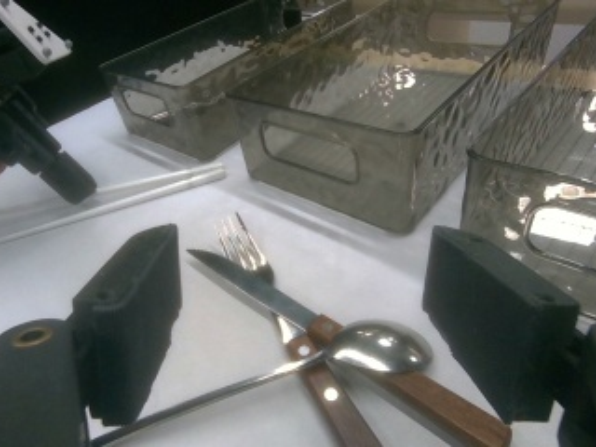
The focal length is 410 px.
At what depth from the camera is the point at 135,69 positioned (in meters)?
0.435

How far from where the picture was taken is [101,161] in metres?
0.411

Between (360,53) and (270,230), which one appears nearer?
(270,230)

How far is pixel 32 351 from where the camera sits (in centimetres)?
5.9

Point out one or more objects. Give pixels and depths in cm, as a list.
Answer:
- knife (263, 291): 23.9 cm
- spoon (379, 347): 19.8 cm
- fork (244, 244): 28.2 cm

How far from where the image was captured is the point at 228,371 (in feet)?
0.692

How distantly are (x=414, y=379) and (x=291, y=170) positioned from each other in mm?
169

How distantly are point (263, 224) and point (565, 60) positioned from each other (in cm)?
22.9

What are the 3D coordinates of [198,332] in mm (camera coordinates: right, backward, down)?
(-58, -232, 64)

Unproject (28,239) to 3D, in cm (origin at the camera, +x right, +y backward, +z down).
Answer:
(-22.7, -32.2, 1.3)

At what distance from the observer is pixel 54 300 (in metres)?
0.265

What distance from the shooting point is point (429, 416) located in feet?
0.581

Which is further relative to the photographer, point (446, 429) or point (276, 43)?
point (276, 43)

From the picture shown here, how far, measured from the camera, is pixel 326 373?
19.4 cm

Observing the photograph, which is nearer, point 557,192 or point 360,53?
point 557,192

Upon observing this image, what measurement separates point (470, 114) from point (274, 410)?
22.1cm

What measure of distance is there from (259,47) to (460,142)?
0.670 ft

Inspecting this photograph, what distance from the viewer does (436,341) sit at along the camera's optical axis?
212mm
